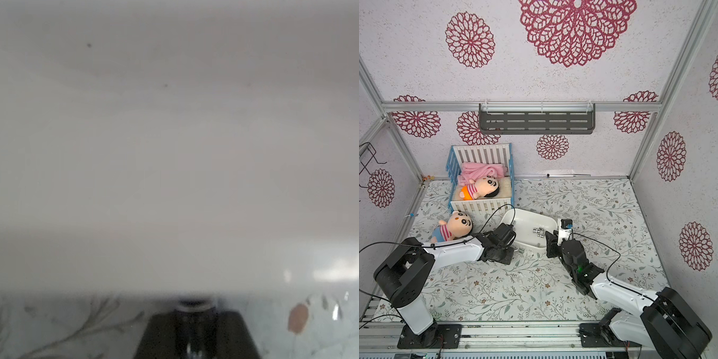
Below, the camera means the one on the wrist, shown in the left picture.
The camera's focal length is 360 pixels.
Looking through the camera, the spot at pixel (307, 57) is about 82 mm away.
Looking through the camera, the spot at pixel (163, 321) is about 93 mm away.
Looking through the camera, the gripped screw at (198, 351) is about 86 mm away.
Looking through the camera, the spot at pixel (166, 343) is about 82 mm away.
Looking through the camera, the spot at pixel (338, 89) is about 84 mm away.
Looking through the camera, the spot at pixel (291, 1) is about 79 mm away.
